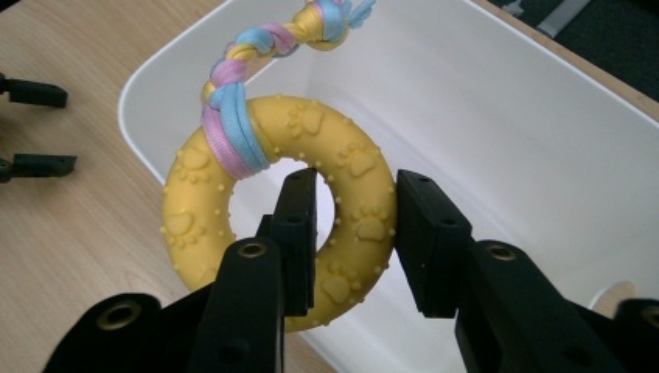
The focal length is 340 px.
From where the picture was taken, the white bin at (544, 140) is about 21 cm away.
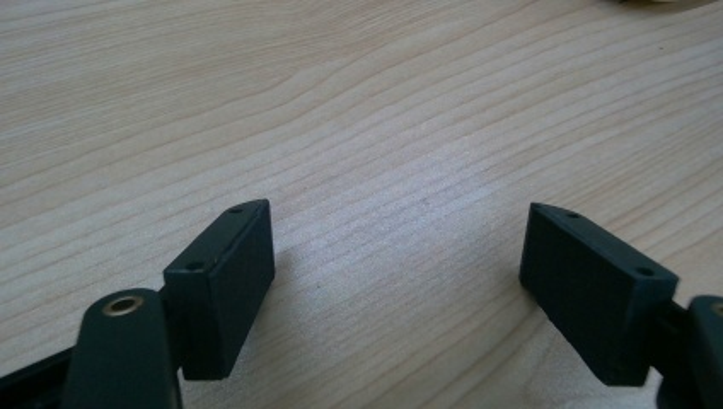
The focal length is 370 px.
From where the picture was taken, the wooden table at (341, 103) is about 14 cm away.
